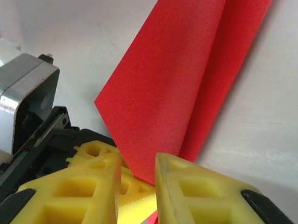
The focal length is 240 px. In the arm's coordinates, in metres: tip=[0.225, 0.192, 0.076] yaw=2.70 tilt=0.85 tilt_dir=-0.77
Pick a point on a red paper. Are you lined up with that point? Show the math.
Red paper: pixel (184, 67)
Going straight down, the gripper lands at: (220, 120)
Gap right in the image ≈ -0.007 m
Gap up in the image ≈ 0.033 m
Image right, in the arm's axes = (cos(yaw), sin(yaw)) = (cos(2.70), sin(2.70)) = (-0.904, 0.427)
Image up, in the arm's axes = (-sin(yaw), cos(yaw)) = (-0.427, -0.904)
Move = gap right × image right + gap up × image up = -0.007 × (-0.904, 0.427) + 0.033 × (-0.427, -0.904) = (-0.008, -0.033) m
Goal = tip + move = (0.225, 0.192) + (-0.008, -0.033) = (0.217, 0.159) m
Length of the move = √((-0.008)² + (-0.033)²) = 0.034 m
Lined up (within 0.02 m)? 0.034 ≥ 0.02, so no
